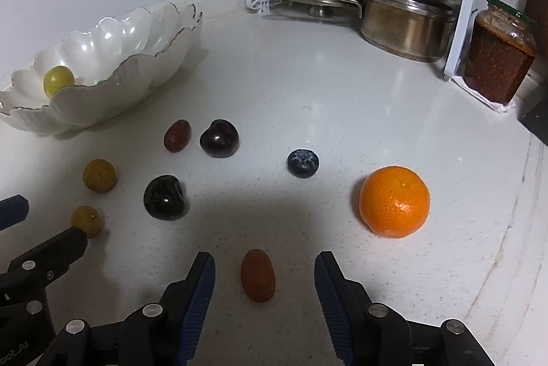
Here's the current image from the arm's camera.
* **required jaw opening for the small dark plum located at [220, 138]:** 1.1 inches
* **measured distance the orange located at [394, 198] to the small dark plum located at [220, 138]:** 4.9 inches
